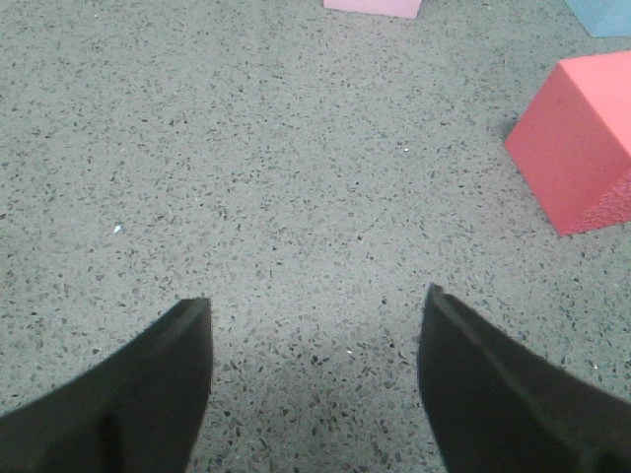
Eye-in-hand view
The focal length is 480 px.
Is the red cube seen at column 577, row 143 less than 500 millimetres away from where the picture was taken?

yes

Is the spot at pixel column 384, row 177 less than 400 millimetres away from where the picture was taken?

yes

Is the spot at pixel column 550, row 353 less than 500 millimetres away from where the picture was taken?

yes

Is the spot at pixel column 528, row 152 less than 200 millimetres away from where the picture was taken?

no

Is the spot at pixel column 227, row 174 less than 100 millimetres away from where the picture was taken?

no

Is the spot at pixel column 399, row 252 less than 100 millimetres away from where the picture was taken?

no

